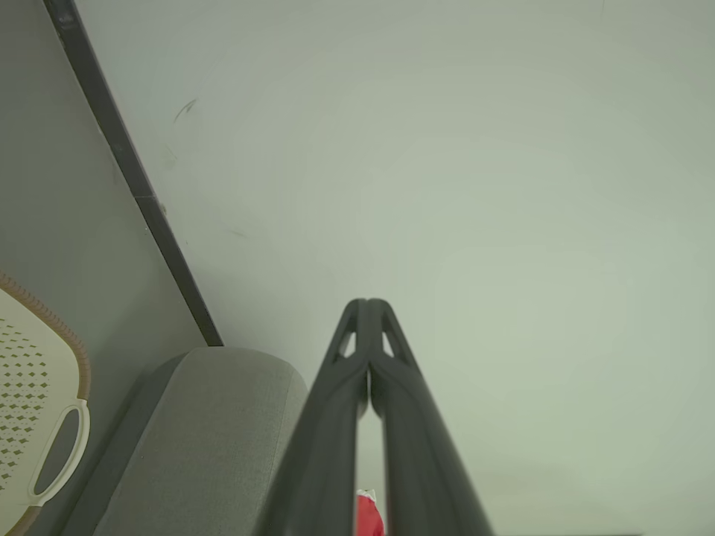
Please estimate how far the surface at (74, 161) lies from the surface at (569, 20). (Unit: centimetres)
approx. 87 centimetres
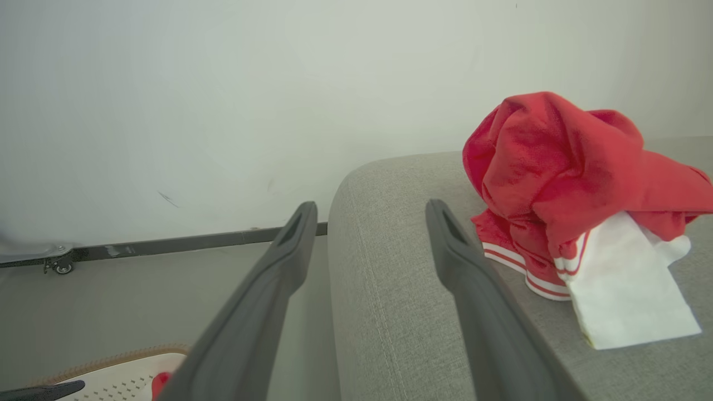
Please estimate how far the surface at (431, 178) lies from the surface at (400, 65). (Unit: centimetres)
approx. 37 centimetres
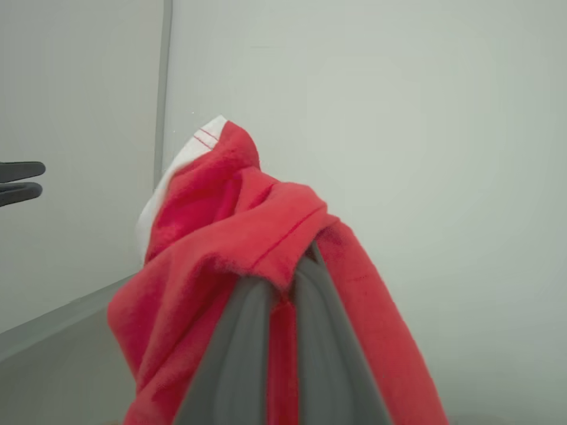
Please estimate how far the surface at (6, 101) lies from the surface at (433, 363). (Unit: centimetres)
approx. 113 centimetres
